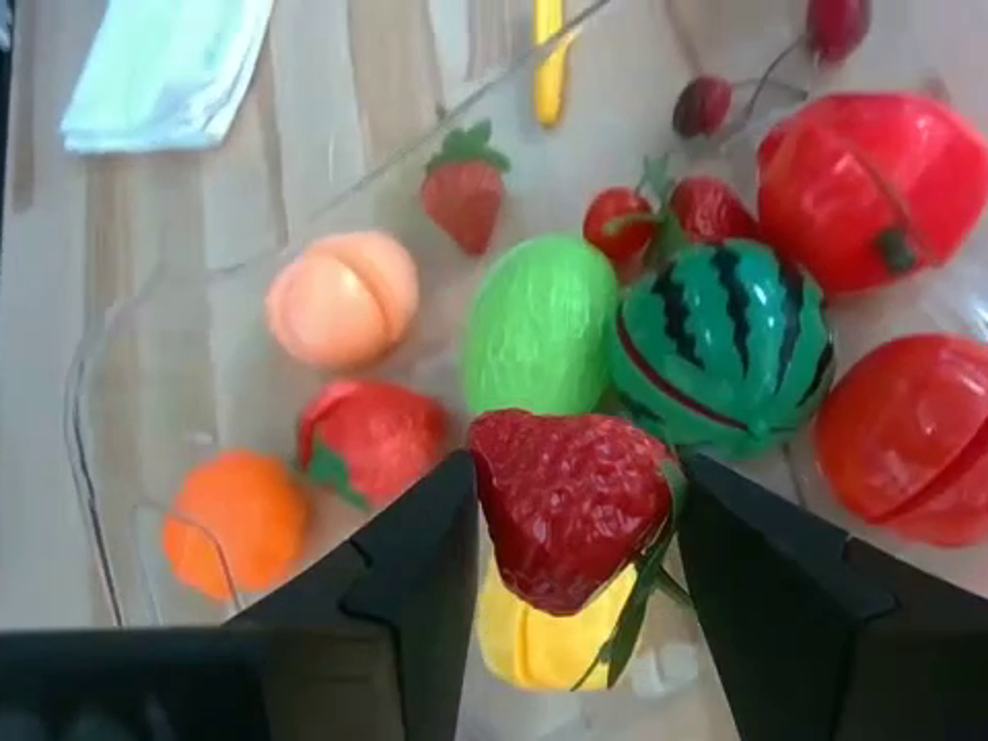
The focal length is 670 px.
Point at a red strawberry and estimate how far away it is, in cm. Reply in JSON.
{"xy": [573, 505], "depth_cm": 9.4}
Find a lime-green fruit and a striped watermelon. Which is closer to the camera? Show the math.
Lime-green fruit: at (538, 326), depth ≈ 19.7 cm
Striped watermelon: at (723, 348), depth ≈ 16.5 cm
Comparison: 16.5 < 19.7
Closer to the camera: striped watermelon
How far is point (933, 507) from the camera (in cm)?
15.5
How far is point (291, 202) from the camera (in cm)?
30.9
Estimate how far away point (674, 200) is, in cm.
20.9
